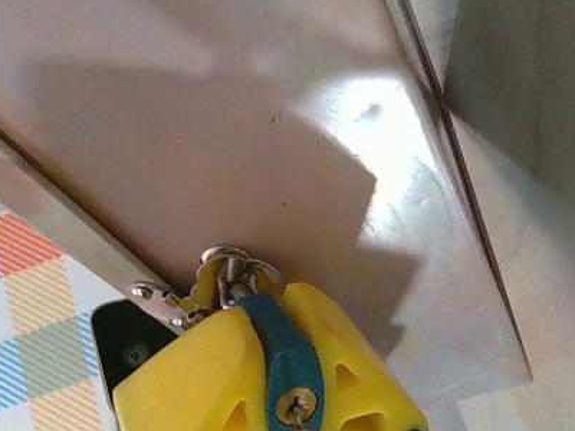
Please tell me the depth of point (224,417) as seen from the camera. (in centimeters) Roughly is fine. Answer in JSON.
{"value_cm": 10}
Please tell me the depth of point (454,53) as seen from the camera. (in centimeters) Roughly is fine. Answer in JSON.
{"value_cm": 28}
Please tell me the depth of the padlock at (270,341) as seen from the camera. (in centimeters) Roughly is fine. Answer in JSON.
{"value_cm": 11}
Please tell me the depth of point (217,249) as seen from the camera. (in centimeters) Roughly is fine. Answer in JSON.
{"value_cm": 14}
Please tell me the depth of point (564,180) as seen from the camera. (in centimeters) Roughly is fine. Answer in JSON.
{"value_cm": 21}
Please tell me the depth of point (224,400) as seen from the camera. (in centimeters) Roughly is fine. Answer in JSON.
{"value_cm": 10}
